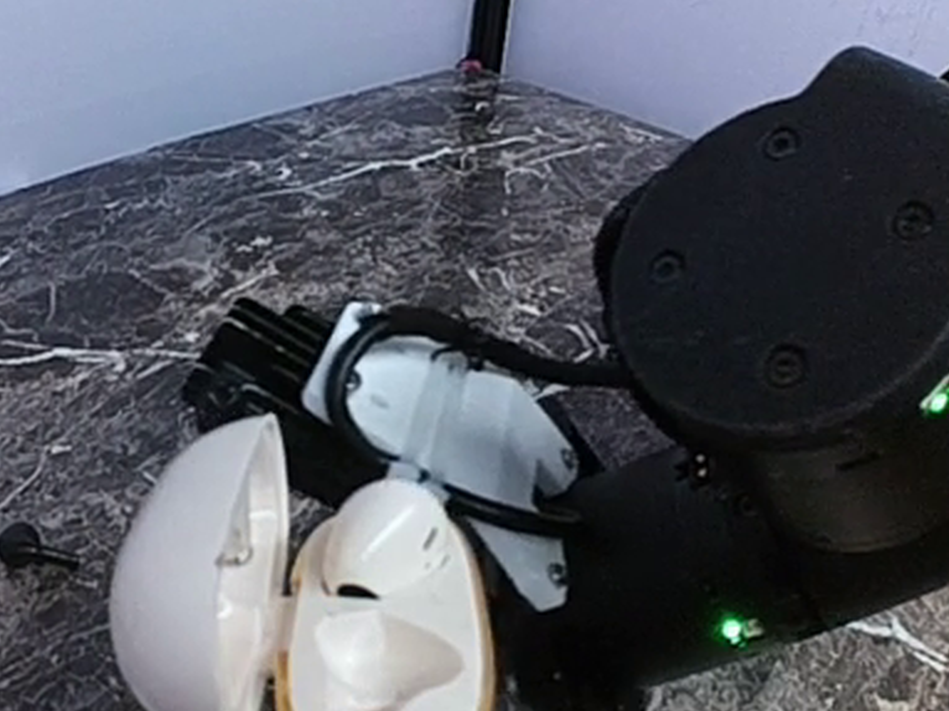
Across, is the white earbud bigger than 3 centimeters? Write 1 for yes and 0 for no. 0
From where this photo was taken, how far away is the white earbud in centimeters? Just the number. 9.9
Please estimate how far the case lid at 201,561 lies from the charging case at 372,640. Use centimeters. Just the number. 2.4
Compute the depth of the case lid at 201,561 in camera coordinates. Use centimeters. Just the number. 7.7
